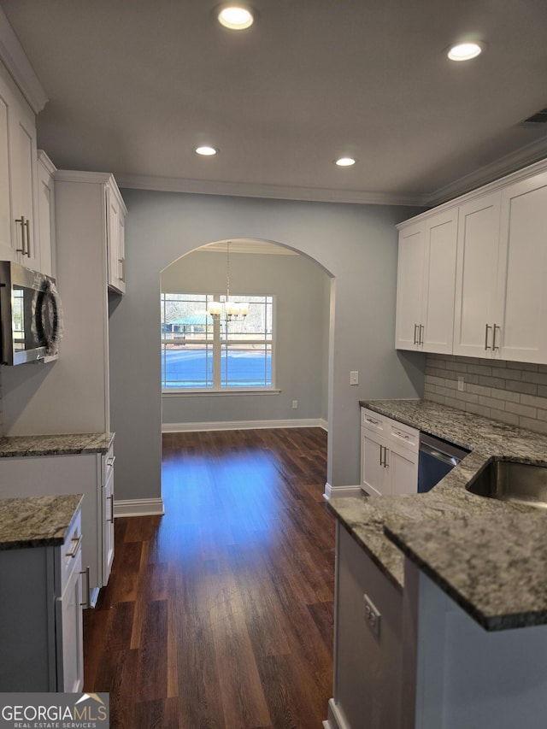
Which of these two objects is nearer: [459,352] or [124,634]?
[124,634]

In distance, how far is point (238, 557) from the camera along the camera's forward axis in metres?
3.24

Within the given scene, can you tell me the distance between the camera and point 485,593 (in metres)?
0.83

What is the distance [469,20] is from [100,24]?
1.42m

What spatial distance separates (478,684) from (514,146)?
3.08 metres

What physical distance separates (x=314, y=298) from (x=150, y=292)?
13.2 ft

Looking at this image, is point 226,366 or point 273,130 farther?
point 226,366

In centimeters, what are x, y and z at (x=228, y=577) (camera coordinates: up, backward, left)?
(-133, -299, 28)

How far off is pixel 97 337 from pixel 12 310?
1.02m

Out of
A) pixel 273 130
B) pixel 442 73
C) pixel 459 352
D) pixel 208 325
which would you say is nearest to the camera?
pixel 442 73

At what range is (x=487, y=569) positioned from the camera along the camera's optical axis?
0.91 metres

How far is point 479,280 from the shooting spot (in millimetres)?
3225

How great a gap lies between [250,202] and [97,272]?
5.28ft

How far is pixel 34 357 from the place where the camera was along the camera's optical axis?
2232mm

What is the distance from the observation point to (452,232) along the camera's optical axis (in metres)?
3.49

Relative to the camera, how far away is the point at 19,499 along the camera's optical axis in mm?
1834

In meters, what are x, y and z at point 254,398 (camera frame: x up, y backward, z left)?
(-0.53, -7.41, 0.30)

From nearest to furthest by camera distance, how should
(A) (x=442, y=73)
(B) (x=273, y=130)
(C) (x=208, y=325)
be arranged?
(A) (x=442, y=73) < (B) (x=273, y=130) < (C) (x=208, y=325)

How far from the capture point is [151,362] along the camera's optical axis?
3904 mm

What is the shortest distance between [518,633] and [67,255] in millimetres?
2873

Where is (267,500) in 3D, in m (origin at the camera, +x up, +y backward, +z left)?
(-1.24, -4.36, 0.06)

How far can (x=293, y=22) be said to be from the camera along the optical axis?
1.83 meters

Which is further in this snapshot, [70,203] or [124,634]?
[70,203]
